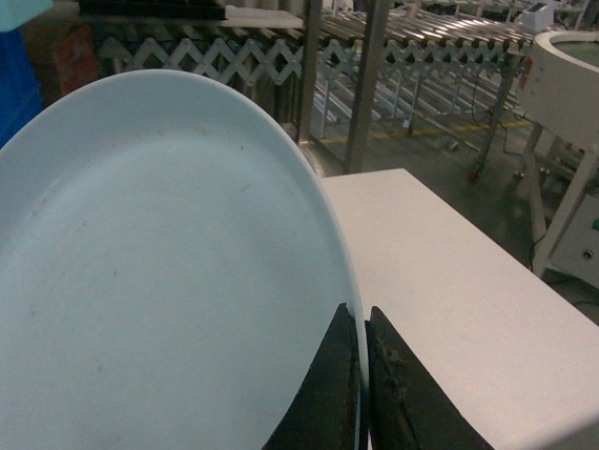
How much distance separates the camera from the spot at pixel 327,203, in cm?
around 9.5 centimeters
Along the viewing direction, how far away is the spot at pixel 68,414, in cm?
around 13.6 centimeters
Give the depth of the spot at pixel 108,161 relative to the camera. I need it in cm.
around 15.4 centimeters
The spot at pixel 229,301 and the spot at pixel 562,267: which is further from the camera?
the spot at pixel 562,267
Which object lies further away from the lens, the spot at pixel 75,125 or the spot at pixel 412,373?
the spot at pixel 75,125
